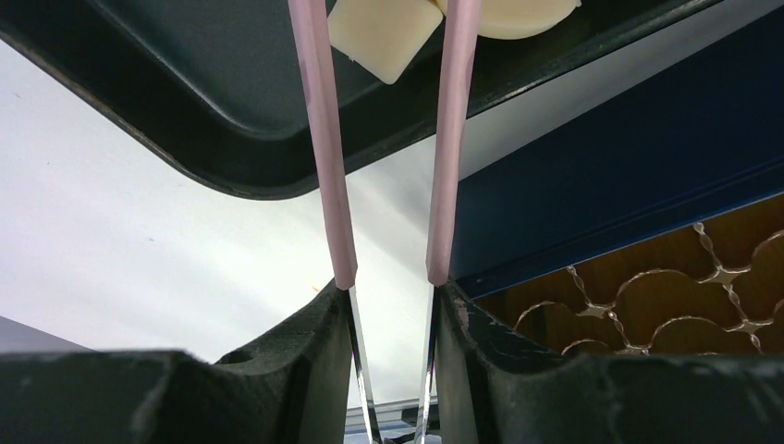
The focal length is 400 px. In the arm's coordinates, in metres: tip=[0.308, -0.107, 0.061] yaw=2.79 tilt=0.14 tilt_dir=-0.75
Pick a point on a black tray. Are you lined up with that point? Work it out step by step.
Black tray: pixel (180, 65)
Where the gripper would land: (407, 183)
Gap right in the picture ≈ -0.085 m
Gap up in the picture ≈ 0.054 m
Picture right, in the arm's axes = (cos(yaw), sin(yaw)) = (cos(2.79), sin(2.79)) = (-0.939, 0.344)
Picture up, in the arm's axes = (-sin(yaw), cos(yaw)) = (-0.344, -0.939)
Move = gap right · picture right + gap up · picture up = -0.085 · (-0.939, 0.344) + 0.054 · (-0.344, -0.939) = (0.061, -0.080) m
New position = tip + move = (0.308, -0.107) + (0.061, -0.080) = (0.369, -0.187) m
Length of the move = √(0.061² + (-0.080)²) = 0.101 m
Lined up (within 0.02 m)? 0.101 ≥ 0.02, so no
